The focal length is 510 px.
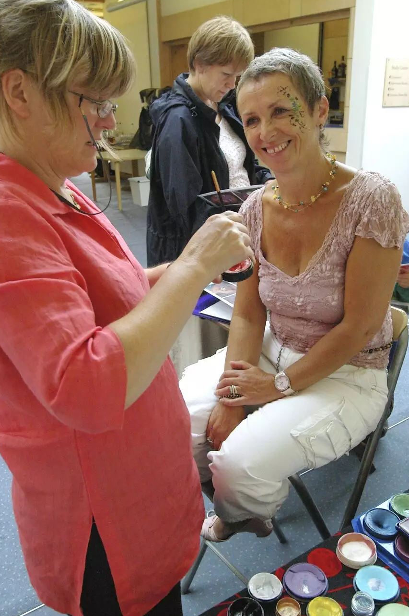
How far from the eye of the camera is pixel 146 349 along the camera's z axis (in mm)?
659

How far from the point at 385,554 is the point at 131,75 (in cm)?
93

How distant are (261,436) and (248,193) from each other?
39.6 inches

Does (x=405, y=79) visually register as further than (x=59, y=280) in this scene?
Yes

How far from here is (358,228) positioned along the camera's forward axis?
1295 millimetres

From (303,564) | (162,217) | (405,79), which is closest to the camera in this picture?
(303,564)

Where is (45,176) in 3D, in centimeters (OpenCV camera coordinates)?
(-23, -19, 77)

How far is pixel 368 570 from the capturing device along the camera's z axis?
0.90 m

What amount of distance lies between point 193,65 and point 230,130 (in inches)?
14.2

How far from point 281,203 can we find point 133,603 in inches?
42.8

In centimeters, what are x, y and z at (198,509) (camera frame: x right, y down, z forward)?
(-1, 41, 102)

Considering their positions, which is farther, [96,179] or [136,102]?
[136,102]

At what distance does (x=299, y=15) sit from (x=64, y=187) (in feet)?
17.4

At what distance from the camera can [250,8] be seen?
5.88 metres

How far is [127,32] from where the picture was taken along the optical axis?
28.4 ft

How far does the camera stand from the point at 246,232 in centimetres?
90

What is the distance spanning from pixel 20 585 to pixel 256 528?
31.8 inches

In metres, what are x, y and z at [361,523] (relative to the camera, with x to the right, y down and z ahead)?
(0.32, 0.43, 1.01)

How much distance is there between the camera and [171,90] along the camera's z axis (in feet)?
7.27

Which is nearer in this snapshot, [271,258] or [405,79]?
[271,258]

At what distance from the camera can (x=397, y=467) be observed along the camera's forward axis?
6.60ft

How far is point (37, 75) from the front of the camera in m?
0.68

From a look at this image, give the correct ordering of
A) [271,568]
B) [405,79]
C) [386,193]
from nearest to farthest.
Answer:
1. [386,193]
2. [271,568]
3. [405,79]
